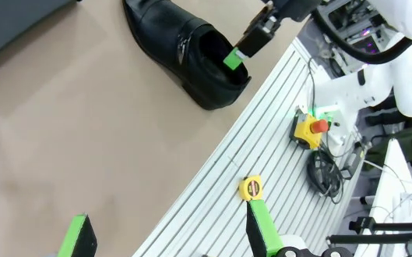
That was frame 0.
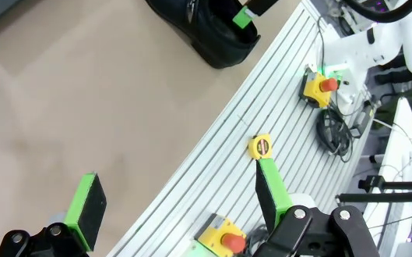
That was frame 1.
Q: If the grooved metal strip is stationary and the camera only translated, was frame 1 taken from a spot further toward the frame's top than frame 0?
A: no
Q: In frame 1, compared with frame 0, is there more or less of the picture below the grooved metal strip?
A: more
